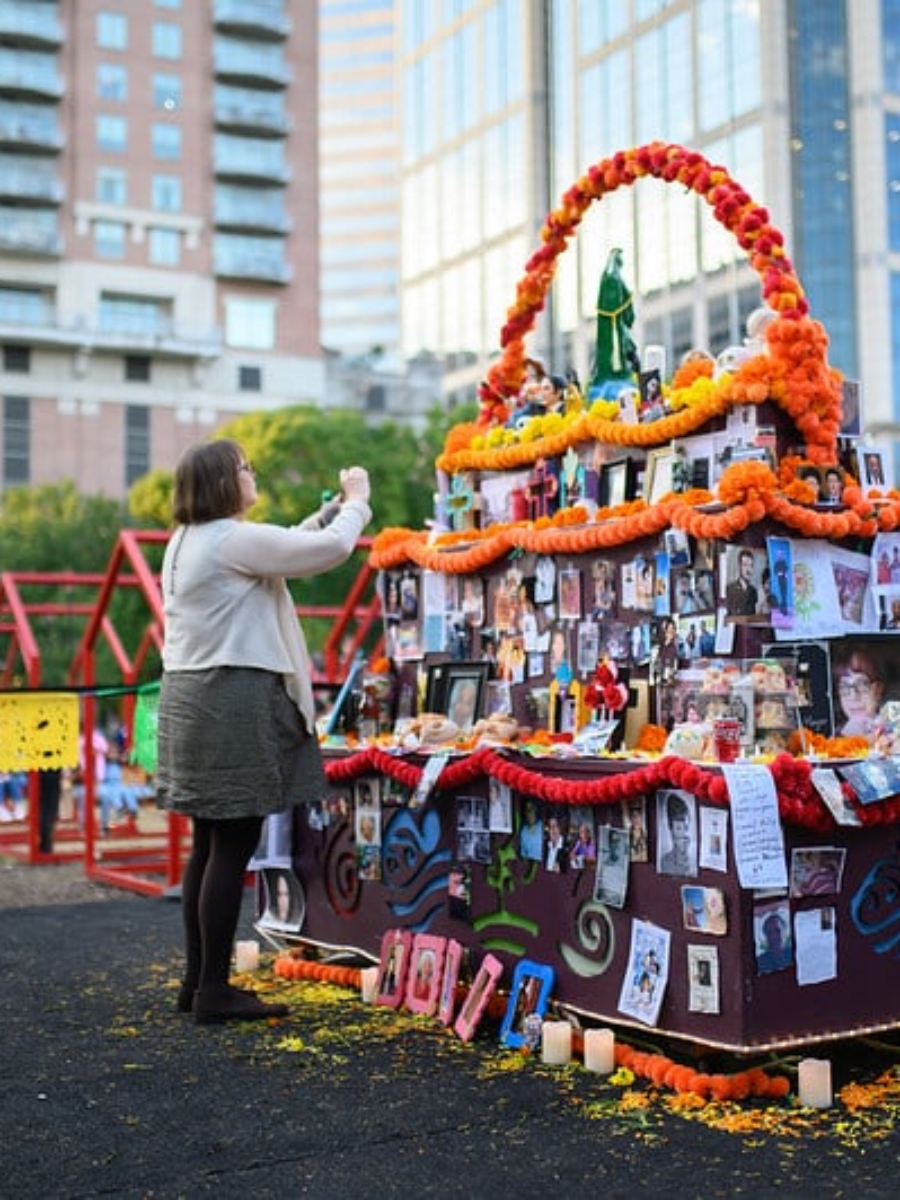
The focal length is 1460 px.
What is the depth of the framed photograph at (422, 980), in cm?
548.4
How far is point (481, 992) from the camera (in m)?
5.102
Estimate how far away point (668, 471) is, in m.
5.793
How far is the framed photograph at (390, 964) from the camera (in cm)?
568.2
